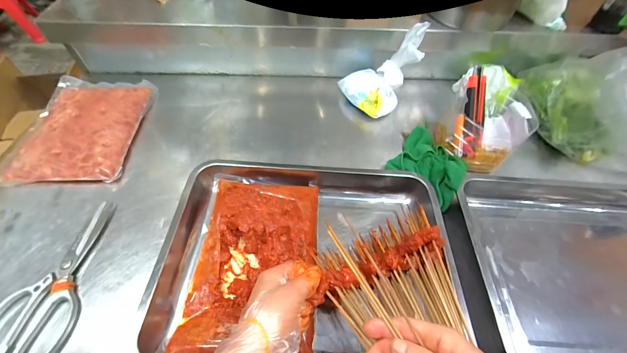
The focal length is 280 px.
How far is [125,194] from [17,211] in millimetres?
155

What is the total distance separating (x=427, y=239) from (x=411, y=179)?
149 millimetres

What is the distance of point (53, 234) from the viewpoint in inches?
16.93

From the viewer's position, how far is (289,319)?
0.264 meters

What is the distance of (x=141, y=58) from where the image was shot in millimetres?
664

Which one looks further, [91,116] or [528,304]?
[91,116]

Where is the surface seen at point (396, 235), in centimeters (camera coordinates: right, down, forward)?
(11.3, 8.1, 38.2)

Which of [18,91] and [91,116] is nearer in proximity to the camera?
[91,116]

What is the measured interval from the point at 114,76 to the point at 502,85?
879 mm

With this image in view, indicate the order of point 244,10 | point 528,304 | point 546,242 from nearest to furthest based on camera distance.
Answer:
point 528,304 < point 546,242 < point 244,10

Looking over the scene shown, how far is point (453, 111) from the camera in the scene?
511mm

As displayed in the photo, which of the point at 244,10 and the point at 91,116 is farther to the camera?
the point at 244,10

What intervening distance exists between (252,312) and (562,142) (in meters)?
0.639

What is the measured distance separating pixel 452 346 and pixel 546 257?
0.316 metres

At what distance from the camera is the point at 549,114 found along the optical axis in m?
0.556

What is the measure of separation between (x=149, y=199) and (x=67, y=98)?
1.015 ft

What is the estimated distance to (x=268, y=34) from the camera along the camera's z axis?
594mm

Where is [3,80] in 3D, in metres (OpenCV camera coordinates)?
(-1.403, -0.435, 1.262)

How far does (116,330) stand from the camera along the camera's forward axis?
35.3cm

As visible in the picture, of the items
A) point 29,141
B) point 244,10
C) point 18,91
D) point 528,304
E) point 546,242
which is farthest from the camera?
point 18,91

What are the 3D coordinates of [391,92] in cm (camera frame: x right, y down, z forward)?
(16.6, -17.8, 59.4)

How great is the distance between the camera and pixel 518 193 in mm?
509

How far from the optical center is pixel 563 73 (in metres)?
0.575
